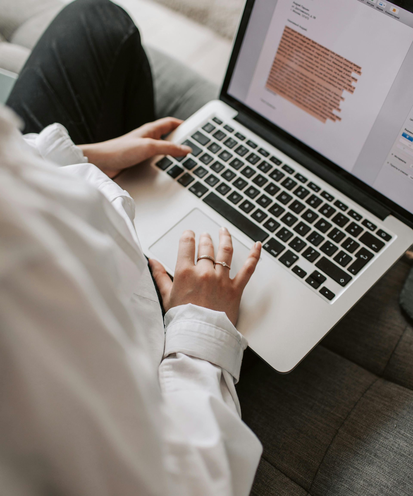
What distance separates the shirt cuff located at (204, 336) from the camera? In cm, please. No need to be exact. Use a full sentence. Answer: The camera is separated from the shirt cuff located at (204, 336) by 50 cm.
Which is the longer object end to end, the laptop keyboard located at (276, 208) or the black keyboard key located at (235, 217)? Use a full sentence. Answer: In the comparison of the laptop keyboard located at (276, 208) and the black keyboard key located at (235, 217), the larger is the laptop keyboard.
What's the range from the camera to the laptop keyboard located at (276, 208)? In cm, please. No need to be exact. Use a full sentence. Answer: From the lens, the laptop keyboard located at (276, 208) is about 62 cm away.
In this picture, how far from the camera is the black keyboard key located at (235, 217)? In cm, please. No need to be exact. Use a full sentence. Answer: The z-distance from the camera to the black keyboard key located at (235, 217) is 61 cm.
